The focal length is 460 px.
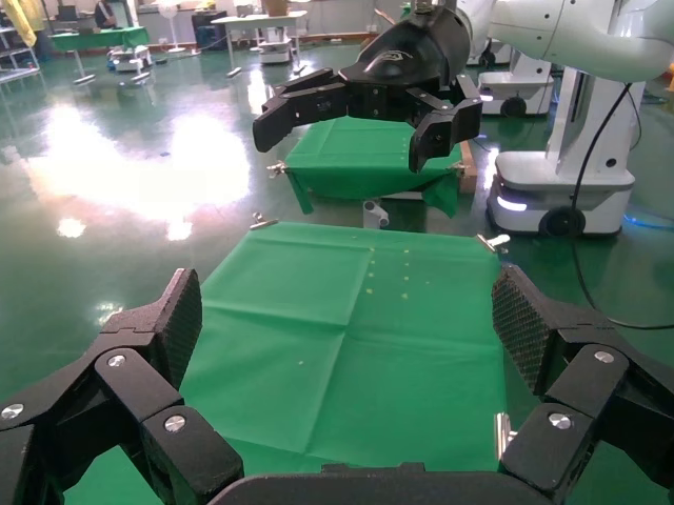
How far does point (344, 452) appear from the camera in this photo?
0.607 m

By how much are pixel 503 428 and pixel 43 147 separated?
12.692ft

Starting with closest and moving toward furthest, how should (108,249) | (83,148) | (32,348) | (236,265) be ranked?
1. (236,265)
2. (32,348)
3. (108,249)
4. (83,148)

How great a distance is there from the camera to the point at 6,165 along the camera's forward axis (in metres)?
3.124

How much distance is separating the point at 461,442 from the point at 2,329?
1848mm

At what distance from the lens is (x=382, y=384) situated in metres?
0.704

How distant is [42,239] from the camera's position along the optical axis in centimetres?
230.0

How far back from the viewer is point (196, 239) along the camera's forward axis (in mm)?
2317

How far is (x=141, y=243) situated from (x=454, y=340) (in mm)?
1928

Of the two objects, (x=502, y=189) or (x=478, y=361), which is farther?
(x=502, y=189)

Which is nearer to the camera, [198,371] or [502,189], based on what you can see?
[198,371]

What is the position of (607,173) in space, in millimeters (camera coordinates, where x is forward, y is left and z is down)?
(1792, -1031, -304)

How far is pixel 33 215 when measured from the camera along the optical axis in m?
2.515

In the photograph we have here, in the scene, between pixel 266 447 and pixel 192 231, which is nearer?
pixel 266 447

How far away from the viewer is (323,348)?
30.07 inches

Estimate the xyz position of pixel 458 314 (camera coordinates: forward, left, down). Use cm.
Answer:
(83.7, -21.9, 11.2)

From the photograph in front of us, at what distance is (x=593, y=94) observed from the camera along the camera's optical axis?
1.670 m

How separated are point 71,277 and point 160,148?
1.633 meters

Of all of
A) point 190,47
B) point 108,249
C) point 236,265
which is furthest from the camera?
point 190,47

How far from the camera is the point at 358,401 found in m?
0.676

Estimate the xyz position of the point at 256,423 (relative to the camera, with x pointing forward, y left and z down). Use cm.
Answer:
(64.0, 11.4, 24.2)

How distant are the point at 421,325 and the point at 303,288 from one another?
0.237 m

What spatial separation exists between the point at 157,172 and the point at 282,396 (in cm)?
270.7
